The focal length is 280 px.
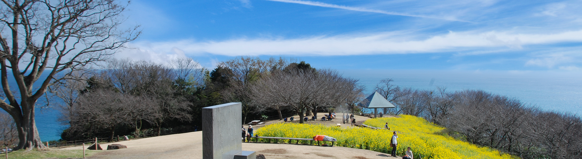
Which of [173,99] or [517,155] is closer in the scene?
[517,155]

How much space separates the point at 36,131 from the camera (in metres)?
14.3

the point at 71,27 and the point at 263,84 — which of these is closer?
the point at 71,27

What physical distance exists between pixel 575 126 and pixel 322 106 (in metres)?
19.9

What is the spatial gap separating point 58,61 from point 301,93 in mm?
17047

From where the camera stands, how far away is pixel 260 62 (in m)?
45.2

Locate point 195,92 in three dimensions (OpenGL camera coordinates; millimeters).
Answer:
(-14145, -1885, -41875)

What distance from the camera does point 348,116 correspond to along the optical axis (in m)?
28.7

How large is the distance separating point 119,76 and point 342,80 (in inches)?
1273

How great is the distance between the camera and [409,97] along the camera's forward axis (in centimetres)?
5656

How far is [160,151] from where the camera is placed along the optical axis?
48.9ft

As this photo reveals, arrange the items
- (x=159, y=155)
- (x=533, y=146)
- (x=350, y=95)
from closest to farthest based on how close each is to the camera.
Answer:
(x=159, y=155)
(x=533, y=146)
(x=350, y=95)

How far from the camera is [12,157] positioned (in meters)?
11.9

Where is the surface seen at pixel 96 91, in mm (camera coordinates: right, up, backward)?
(-21721, -1348, -31406)

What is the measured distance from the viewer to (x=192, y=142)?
60.4ft

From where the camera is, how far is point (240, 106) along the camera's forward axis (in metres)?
9.88

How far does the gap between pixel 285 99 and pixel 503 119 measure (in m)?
17.8

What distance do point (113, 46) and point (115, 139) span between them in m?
17.1

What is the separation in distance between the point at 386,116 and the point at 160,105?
28.8 m

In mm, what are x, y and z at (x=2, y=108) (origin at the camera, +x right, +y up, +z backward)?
(-13898, -1396, -13562)

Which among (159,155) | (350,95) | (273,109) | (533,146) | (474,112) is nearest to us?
(159,155)

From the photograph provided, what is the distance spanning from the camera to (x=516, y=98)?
39.0m
